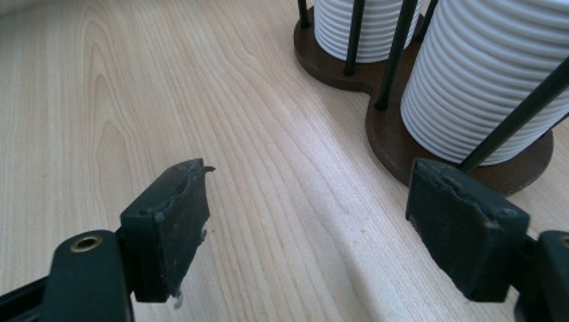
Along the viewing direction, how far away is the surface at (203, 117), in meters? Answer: 0.221m
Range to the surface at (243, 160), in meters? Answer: 0.199m
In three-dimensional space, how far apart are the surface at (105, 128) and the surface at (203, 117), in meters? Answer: 0.079m
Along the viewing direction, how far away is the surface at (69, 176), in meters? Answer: 0.207m
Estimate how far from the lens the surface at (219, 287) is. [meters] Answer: 0.160m
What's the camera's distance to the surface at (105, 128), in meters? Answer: 0.227m
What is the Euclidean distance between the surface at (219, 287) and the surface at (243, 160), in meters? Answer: 0.081m
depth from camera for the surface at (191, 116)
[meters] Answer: 0.223m
